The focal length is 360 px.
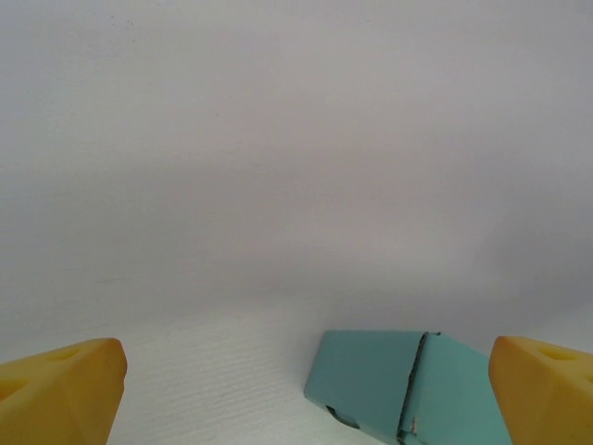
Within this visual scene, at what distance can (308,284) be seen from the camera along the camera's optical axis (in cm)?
23.8

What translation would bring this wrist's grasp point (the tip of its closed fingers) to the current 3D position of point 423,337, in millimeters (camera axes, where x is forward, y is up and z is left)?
(33, -6, -44)

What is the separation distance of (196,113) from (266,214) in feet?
0.276

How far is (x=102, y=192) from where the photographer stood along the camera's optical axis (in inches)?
8.35

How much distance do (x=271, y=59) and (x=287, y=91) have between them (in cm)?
3.0

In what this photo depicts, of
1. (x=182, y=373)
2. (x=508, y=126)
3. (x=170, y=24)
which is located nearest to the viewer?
(x=182, y=373)

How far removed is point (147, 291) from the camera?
0.205 m

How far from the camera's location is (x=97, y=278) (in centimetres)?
19.8

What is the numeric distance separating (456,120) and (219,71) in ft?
0.711

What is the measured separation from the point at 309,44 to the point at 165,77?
12.3 cm

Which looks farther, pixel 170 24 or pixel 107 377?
pixel 170 24

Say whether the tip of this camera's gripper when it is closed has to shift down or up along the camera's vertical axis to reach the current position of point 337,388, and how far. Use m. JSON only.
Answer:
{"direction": "down", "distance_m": 0.043}

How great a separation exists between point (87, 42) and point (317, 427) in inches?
11.16

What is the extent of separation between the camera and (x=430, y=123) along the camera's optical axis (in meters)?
0.321

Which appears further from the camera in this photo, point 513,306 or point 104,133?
point 513,306

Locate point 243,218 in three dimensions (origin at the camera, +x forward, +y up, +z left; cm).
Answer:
(23.7, 0.3, 3.3)

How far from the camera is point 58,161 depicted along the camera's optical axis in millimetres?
209

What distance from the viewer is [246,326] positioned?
0.713 ft

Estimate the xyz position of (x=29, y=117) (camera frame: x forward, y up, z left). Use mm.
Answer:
(210, 62, 155)

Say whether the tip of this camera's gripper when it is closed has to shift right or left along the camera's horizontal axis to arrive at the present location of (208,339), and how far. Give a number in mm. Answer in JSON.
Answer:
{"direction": "left", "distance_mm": 51}

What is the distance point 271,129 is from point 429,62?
0.615 feet

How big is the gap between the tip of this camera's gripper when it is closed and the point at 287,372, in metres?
0.137

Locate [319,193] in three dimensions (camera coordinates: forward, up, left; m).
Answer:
(0.261, 0.021, -0.019)

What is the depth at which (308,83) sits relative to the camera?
0.943 feet

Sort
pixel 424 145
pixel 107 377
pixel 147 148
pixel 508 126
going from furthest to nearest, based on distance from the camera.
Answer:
pixel 508 126 > pixel 424 145 > pixel 147 148 > pixel 107 377

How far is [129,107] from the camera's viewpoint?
233mm

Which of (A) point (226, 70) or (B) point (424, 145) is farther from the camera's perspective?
(B) point (424, 145)
